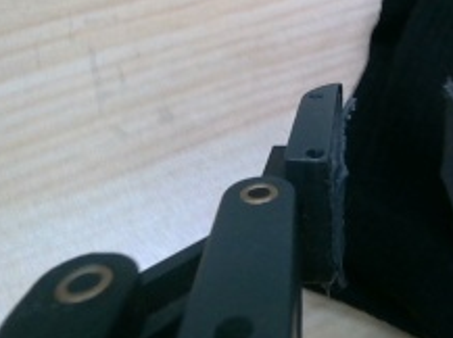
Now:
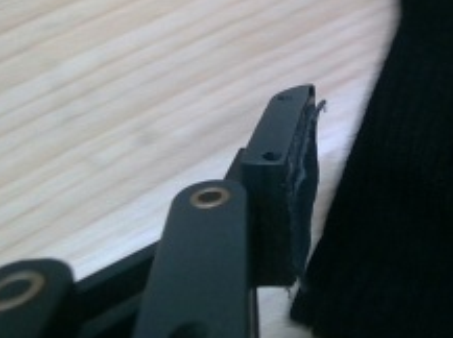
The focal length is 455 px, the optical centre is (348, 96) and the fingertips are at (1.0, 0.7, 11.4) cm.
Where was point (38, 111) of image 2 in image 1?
[79, 85]
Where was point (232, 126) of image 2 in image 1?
[237, 117]
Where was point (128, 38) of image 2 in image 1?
[158, 39]
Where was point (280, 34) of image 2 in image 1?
[282, 54]
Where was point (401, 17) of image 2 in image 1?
[370, 55]
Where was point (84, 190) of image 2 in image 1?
[112, 151]
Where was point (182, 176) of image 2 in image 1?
[194, 149]
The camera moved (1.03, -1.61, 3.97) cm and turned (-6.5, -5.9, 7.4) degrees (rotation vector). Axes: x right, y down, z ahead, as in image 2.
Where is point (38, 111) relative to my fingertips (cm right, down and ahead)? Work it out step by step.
Same point in image 1: (79, 85)
Lens distortion: small
With the camera's turn undone = (79, 85) rotated by (6.5, 5.9, -7.4) degrees = (135, 65)
Disparity in x = 135 - 38 = 97 px
Pixels from centre = 135 - 348 = -213 px
Depth = (focal length · move right - pixels from centre · move ahead) / disparity = (455 · 1.03 - (-213) · 3.97) / 97 = (468.65 - (-845.61)) / 97 = 1314.26 / 97 = 13.5 cm
Right of the camera = (x - centre x) · depth / focal length = (38 - 348) · 13.5 / 455 = -9.2 cm
Down from the camera = (y - centre y) · depth / focal length = (111 - 96) · 13.5 / 455 = 0.4 cm
From the fingertips = (right, down, depth) - fingertips = (-9.2, 0.4, 13.5) - (1.0, 0.7, 11.4) = (-10.2, -0.3, 2.1) cm
If I closed now, would that point be between the fingertips? no
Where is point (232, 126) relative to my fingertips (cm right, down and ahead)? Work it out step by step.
Same point in image 1: (237, 117)
Lens distortion: small
With the camera's turn undone = (237, 117) rotated by (6.5, 5.9, -7.4) degrees = (286, 76)
Disparity in x = 286 - 232 = 54 px
Pixels from centre = 286 - 348 = -62 px
Depth = (focal length · move right - pixels from centre · move ahead) / disparity = (455 · 1.03 - (-62) · 3.97) / 54 = (468.65 - (-246.14)) / 54 = 714.79 / 54 = 13.2 cm
Right of the camera = (x - centre x) · depth / focal length = (232 - 348) · 13.2 / 455 = -3.4 cm
Down from the camera = (y - centre y) · depth / focal length = (126 - 96) · 13.2 / 455 = 0.9 cm
From the fingertips = (right, down, depth) - fingertips = (-3.4, 0.9, 13.2) - (1.0, 0.7, 11.4) = (-4.4, 0.2, 1.8) cm
If I closed now, would that point be between the fingertips? no
